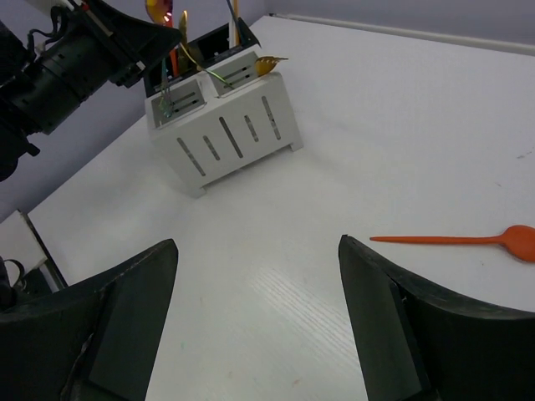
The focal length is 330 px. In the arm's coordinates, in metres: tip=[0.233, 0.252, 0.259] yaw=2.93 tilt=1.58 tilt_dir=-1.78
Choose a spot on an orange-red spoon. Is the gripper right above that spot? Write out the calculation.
Orange-red spoon: at (517, 238)
Spot straight below the gripper: (336, 372)
Error right in the picture ≈ 0.200 m
Error up in the picture ≈ 0.105 m
Picture right, in the arm's axes = (cos(yaw), sin(yaw)) = (cos(2.93), sin(2.93)) = (-0.978, 0.210)
Picture up, in the arm's axes = (-sin(yaw), cos(yaw)) = (-0.210, -0.978)
Move = error right × picture right + error up × picture up = 0.200 × (-0.978, 0.210) + 0.105 × (-0.210, -0.978) = (-0.218, -0.061) m
Goal = tip + move = (0.233, 0.252) + (-0.218, -0.061) = (0.015, 0.191) m
Distance to move = √((-0.218)² + (-0.061)²) = 0.226 m
Lined up (within 0.02 m)? 0.226 ≥ 0.02, so no
